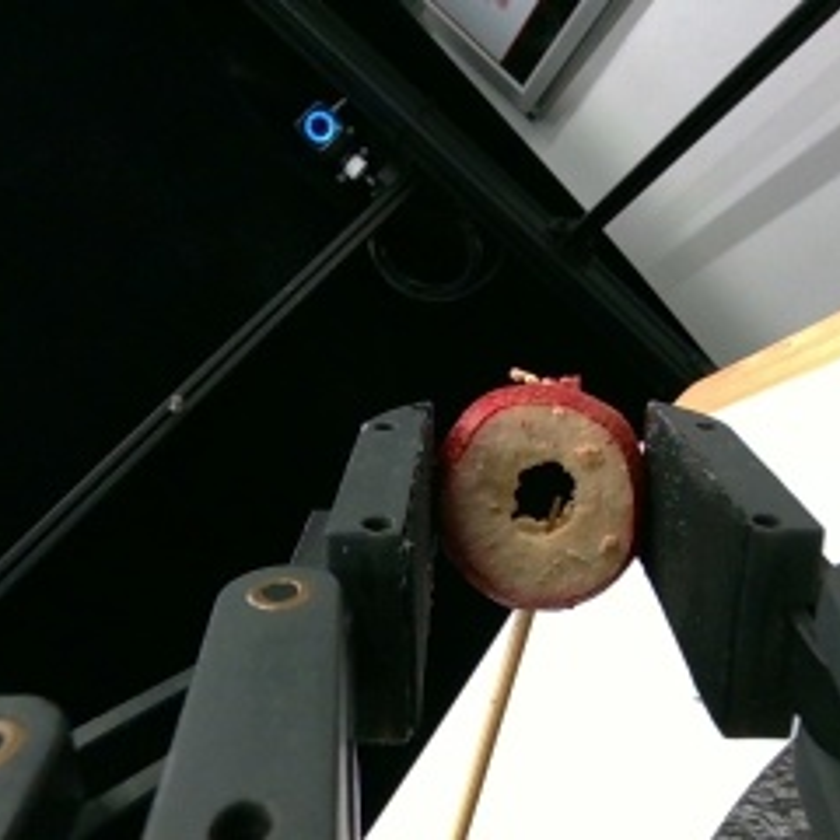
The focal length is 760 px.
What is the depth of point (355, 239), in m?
1.44
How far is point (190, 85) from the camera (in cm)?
136.5
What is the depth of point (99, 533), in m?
1.13
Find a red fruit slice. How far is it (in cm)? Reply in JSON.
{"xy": [544, 439], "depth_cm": 9.2}
